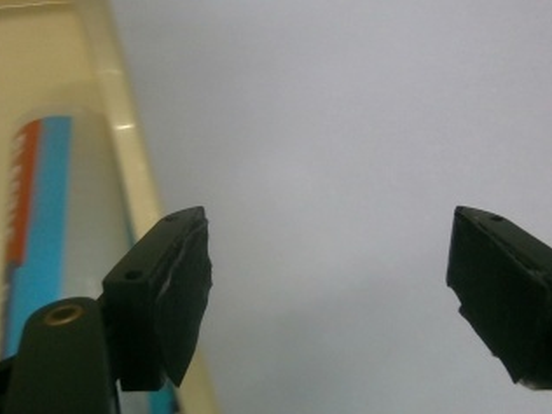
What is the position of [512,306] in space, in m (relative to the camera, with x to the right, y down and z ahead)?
(0.047, 0.020, 0.073)

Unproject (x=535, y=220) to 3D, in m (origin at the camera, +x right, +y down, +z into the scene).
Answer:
(0.253, 0.014, 0.357)

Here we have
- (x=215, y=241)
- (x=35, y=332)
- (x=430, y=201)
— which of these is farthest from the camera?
(x=430, y=201)

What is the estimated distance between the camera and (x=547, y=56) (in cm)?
38.7

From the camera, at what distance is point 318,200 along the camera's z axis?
12.28 inches

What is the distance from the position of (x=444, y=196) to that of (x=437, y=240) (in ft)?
0.134

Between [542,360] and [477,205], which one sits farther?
[477,205]

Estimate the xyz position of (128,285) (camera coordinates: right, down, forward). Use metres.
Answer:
(-0.026, 0.014, 0.067)

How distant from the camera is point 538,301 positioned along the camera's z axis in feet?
0.216

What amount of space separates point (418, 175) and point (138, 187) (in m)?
0.234

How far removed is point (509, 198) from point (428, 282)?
12.1 cm

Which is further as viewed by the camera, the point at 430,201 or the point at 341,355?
the point at 430,201

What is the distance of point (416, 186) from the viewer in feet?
1.093

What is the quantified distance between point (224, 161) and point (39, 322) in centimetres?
24.1

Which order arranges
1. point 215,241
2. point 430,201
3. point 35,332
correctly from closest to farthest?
point 35,332, point 215,241, point 430,201

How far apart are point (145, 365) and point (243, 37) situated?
298 mm

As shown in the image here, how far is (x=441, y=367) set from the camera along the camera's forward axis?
1.035 feet

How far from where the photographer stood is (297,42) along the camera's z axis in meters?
0.327

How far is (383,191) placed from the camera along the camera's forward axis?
32.6 cm

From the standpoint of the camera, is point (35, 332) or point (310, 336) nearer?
point (35, 332)

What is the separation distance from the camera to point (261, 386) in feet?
0.927

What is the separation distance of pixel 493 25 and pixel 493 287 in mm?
402

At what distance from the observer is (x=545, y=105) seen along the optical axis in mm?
378
